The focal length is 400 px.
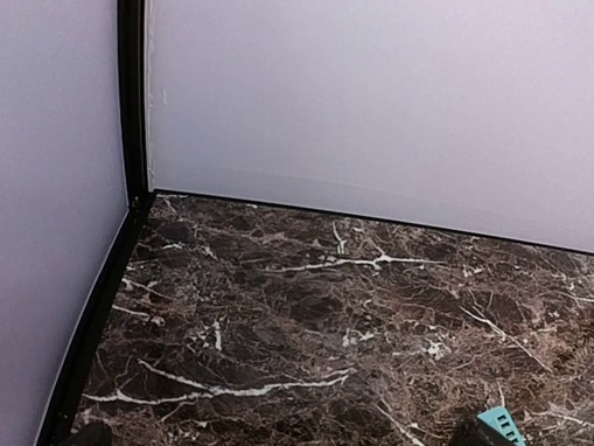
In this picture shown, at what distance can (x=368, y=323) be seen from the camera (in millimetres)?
479

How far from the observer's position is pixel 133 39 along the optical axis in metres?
0.46

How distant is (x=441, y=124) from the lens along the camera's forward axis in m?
0.56

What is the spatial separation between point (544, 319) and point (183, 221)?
1.883 feet

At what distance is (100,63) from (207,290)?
309mm

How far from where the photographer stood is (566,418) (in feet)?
1.31

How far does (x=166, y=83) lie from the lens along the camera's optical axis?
527mm

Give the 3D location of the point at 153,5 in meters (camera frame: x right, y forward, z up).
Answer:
(-0.186, 0.454, 0.290)

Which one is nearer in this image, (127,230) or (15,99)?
(15,99)

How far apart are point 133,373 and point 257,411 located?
0.14 meters

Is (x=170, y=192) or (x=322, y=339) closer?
(x=322, y=339)

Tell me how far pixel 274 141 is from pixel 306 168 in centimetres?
6.6

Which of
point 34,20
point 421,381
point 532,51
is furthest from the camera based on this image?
point 532,51

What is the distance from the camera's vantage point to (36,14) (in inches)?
10.07

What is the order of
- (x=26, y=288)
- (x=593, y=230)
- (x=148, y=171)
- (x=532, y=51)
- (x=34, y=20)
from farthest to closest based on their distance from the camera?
(x=593, y=230) → (x=148, y=171) → (x=532, y=51) → (x=26, y=288) → (x=34, y=20)

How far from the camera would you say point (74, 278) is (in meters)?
0.42

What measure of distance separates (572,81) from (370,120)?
342mm

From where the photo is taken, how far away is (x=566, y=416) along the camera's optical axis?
401 millimetres

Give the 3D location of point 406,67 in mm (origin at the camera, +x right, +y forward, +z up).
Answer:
(152, 511, 214)

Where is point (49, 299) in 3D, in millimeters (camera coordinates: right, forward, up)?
(-258, 358, -78)

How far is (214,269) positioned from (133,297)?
11.1cm

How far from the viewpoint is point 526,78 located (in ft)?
1.67

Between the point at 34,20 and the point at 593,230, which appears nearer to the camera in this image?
the point at 34,20
